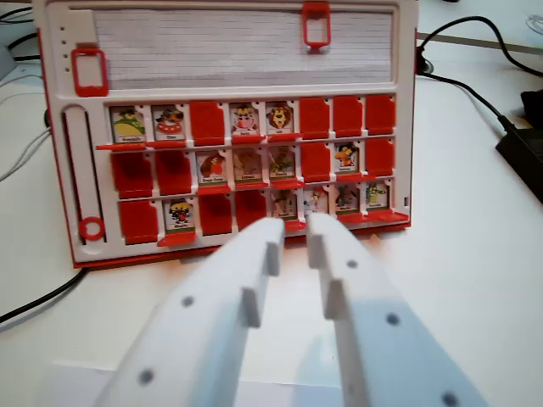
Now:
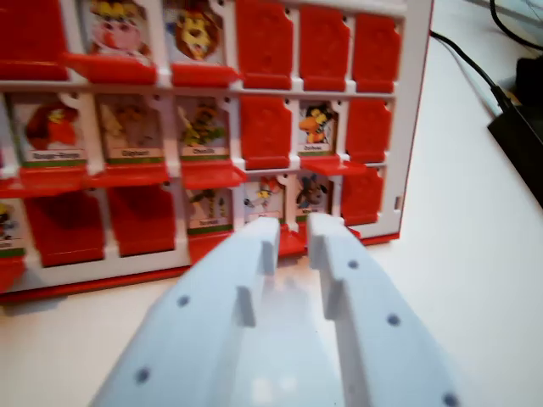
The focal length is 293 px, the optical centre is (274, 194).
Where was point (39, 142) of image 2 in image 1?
[206, 174]
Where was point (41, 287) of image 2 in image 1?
[201, 247]
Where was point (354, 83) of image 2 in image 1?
[366, 131]
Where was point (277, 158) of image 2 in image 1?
[322, 175]
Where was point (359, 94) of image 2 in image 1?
[370, 136]
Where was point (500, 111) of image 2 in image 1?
[505, 134]
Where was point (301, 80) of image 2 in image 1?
[334, 132]
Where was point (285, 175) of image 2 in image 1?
[327, 186]
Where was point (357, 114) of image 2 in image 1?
[370, 147]
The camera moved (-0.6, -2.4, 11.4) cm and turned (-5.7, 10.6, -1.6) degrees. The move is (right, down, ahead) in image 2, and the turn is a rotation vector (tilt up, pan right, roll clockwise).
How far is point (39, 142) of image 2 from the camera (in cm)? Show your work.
Match in image 1: (206, 174)
Lens distortion: small
With the camera's turn undone = (206, 174) rotated by (5.7, -10.6, 1.6) degrees = (145, 139)
Shift in x = 145 - 39 = 106 px
Pixels from centre = 145 - 274 = -129 px
Depth = (focal length * move right - pixels from centre * move ahead) / shift = (293 * (-0.6) - (-129) * 11.4) / 106 = (-175.8 - (-1470.6)) / 106 = 1294.8 / 106 = 12.2 cm
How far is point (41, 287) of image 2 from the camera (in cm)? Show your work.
Match in image 1: (201, 247)
Lens distortion: small
With the camera's turn undone = (201, 247) rotated by (5.7, -10.6, 1.6) degrees = (140, 217)
Shift in x = 140 - 41 = 99 px
Pixels from centre = 140 - 274 = -134 px
Depth = (focal length * move right - pixels from centre * move ahead) / shift = (293 * (-0.6) - (-134) * 11.4) / 99 = (-175.8 - (-1527.6)) / 99 = 1351.8 / 99 = 13.7 cm
